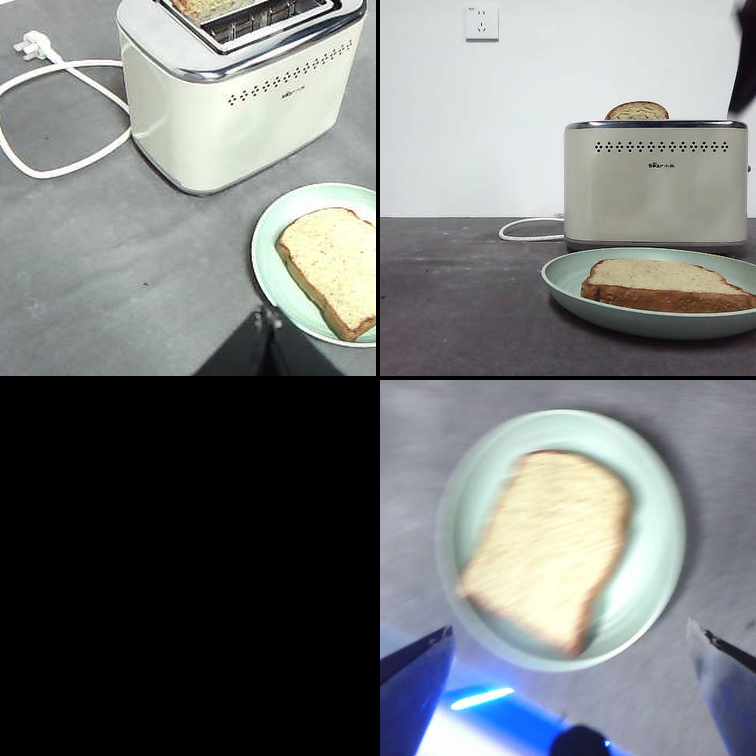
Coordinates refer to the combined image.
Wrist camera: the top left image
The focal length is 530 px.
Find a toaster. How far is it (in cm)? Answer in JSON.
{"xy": [237, 99], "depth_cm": 49.5}
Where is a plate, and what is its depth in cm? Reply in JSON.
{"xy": [276, 222], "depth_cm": 58.7}
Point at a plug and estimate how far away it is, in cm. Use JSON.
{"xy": [34, 46], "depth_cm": 70.6}
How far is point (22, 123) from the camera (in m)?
0.649
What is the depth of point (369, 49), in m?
0.811
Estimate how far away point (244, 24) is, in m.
0.520
